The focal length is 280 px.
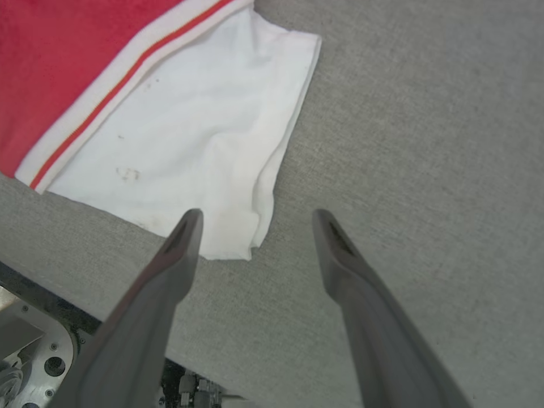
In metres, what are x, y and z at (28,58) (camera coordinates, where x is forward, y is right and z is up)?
(0.137, -0.134, 0.081)

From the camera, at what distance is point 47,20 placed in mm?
136

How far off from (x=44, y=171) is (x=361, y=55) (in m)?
0.190

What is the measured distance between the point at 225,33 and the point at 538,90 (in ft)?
0.622

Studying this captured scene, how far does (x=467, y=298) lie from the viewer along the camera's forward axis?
0.554ft

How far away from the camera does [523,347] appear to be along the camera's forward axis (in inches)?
6.81

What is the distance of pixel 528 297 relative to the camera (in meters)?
0.171

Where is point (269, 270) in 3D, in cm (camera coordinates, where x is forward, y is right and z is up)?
(16.0, -0.2, -3.8)

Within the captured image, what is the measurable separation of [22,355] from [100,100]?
39.7cm

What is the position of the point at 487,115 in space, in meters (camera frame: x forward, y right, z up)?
(0.165, 0.126, 0.052)

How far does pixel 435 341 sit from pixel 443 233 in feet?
0.218

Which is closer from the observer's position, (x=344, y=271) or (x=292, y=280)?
(x=344, y=271)

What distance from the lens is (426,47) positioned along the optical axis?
159 mm

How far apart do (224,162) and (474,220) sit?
14.9cm

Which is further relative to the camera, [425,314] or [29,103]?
[425,314]

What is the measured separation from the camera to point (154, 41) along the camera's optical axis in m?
0.139

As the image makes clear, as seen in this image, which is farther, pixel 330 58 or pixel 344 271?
pixel 330 58

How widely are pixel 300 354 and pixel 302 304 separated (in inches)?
1.24

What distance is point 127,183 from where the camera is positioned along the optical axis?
0.151 meters

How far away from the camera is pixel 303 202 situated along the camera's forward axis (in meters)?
0.158

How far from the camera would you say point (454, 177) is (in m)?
0.164
